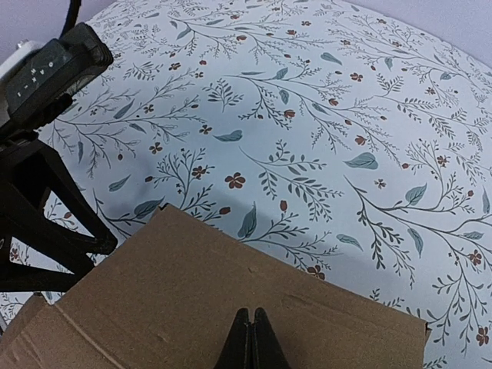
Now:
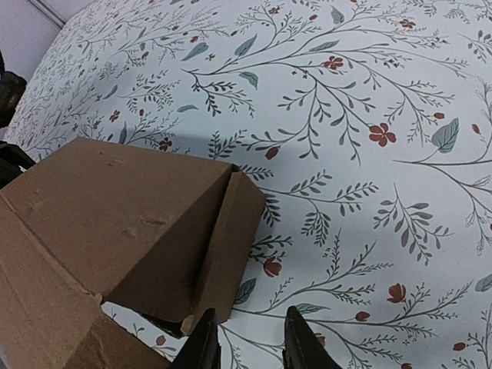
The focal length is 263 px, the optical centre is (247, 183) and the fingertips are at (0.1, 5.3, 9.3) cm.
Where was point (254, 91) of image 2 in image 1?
[418, 258]
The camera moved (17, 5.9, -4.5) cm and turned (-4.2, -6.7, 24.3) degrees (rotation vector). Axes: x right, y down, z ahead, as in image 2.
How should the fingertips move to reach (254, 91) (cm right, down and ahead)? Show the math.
In image 1: (418, 258)
Lens distortion: too large to triangulate
Depth ≈ 21.1 cm
Right of the camera ≈ 0.6 cm
Down from the camera ≈ -7.7 cm
From the fingertips = (right, down, depth) - fingertips = (0.6, -7.7, 21.1) - (0.1, 5.3, 9.3) = (0.5, -13.0, 11.8) cm
If I closed now, would that point be between the fingertips? no
